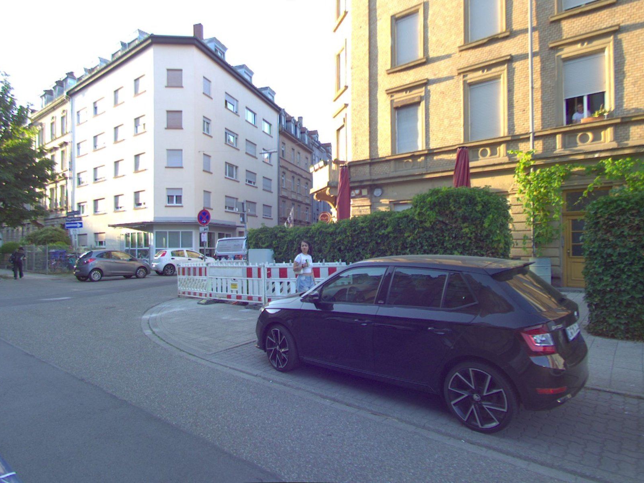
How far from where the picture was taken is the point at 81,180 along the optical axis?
36.5m

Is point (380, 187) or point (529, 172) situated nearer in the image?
point (529, 172)

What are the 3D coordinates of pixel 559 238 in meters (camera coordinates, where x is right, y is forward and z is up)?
(7.51, 13.32, 0.09)

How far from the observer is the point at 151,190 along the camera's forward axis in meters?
28.5

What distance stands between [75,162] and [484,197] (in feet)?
131

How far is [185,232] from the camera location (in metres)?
28.6

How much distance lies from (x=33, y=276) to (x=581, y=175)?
26.3 meters

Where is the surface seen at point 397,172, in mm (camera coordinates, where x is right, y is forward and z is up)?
(3046, 16686, 2724)

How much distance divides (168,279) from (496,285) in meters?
18.0

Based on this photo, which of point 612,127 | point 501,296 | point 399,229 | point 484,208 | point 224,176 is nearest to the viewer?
point 501,296

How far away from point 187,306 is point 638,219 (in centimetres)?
957

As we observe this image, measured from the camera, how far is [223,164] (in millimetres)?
32827

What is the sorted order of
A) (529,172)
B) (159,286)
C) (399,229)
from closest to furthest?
(399,229) < (529,172) < (159,286)

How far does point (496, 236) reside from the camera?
776 cm

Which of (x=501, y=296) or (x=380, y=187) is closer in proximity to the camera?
(x=501, y=296)

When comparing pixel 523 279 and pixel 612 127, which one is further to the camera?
pixel 612 127

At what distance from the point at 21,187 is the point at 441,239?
2198 cm

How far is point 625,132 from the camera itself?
1239 cm

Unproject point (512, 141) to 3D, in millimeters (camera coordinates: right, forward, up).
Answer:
(6469, 14213, 3324)

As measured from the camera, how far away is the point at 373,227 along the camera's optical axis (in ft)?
30.6

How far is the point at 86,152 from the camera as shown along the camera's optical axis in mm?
35293

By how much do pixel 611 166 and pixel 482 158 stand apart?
3.77 m

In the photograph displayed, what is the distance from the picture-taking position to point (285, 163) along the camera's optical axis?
4621 cm
